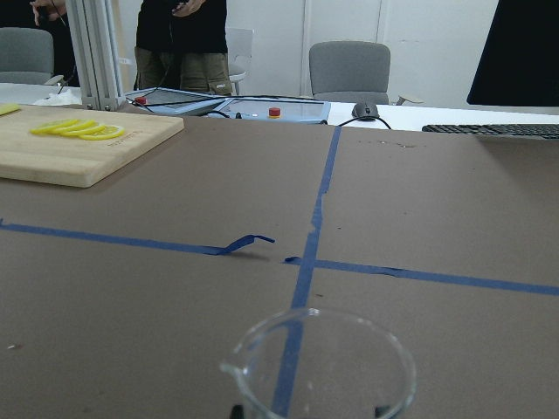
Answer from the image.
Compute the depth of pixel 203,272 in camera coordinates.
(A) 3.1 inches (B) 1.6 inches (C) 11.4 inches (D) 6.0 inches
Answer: C
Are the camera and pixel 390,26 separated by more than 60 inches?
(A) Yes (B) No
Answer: A
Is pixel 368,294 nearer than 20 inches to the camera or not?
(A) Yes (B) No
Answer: A
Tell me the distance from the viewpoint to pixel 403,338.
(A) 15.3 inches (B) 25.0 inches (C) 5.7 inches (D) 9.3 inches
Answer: D
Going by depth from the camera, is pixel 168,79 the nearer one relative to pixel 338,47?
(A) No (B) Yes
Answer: B
